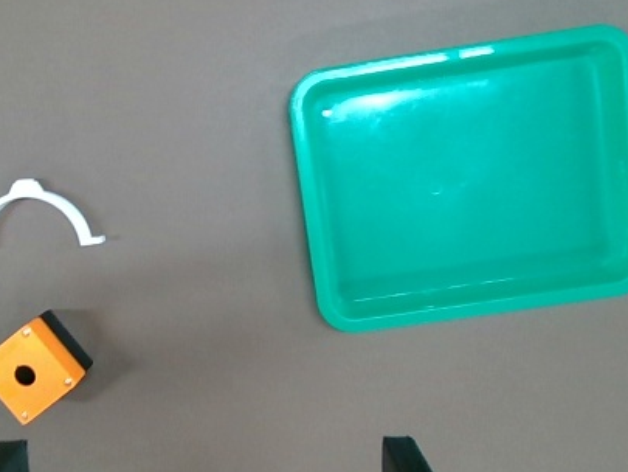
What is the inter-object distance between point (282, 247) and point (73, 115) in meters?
0.256

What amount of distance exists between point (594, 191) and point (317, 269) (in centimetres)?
29.3

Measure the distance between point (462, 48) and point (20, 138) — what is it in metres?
0.452

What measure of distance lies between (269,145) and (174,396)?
289 millimetres

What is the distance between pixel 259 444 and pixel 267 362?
94 mm

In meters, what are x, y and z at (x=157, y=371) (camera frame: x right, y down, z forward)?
(-0.170, 0.147, 0.637)

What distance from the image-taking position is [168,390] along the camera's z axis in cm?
64.0

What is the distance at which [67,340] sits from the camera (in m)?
0.611

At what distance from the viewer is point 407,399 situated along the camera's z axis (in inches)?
25.97

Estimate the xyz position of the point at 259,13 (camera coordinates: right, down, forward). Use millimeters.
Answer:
(-55, -222, 594)

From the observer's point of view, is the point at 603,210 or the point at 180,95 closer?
the point at 180,95

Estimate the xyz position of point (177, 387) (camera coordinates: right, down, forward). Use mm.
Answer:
(-149, 164, 640)

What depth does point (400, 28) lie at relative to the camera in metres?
0.607

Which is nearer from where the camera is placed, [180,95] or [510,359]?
[180,95]

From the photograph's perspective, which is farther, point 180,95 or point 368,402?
point 368,402

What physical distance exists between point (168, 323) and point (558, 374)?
418 millimetres

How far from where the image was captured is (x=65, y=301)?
619 millimetres

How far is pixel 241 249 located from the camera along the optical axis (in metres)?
0.625

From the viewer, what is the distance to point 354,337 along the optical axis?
0.646 m

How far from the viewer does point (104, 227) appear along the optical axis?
2.006ft

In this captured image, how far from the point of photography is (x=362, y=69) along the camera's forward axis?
1.920 feet
